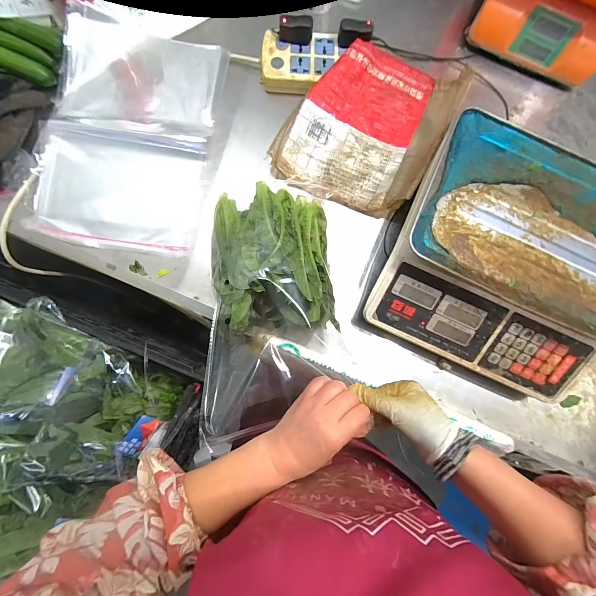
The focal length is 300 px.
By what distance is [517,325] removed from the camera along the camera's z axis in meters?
0.417

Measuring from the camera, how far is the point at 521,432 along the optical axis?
0.468 metres

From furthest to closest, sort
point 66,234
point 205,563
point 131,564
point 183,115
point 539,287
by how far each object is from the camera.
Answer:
1. point 183,115
2. point 66,234
3. point 539,287
4. point 131,564
5. point 205,563

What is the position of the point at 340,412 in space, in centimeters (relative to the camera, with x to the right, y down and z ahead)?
(4.6, 12.2, 31.4)

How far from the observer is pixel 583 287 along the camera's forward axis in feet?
1.308

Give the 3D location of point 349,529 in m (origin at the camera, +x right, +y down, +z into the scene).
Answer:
(0.036, 0.164, 0.209)

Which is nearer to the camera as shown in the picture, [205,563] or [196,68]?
[205,563]

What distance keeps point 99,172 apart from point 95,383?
333mm

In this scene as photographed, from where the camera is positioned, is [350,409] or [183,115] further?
[183,115]

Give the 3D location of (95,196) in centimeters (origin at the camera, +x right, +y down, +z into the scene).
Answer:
(-32.7, -16.4, 47.9)

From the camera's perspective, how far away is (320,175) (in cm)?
50.5

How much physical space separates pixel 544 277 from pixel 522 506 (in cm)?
28.3

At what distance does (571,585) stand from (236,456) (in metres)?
0.301

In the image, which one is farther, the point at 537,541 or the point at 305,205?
the point at 305,205

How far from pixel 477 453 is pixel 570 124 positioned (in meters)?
0.628

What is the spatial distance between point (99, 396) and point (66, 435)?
6.3 centimetres

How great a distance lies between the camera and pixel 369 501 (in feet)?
0.940

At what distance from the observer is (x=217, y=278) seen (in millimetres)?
391

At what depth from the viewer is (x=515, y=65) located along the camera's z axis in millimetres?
544

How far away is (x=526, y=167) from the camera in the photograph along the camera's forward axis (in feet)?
1.380

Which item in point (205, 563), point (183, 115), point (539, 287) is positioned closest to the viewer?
point (205, 563)

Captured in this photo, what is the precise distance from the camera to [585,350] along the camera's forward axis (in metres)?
0.412

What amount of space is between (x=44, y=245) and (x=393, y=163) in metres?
0.567
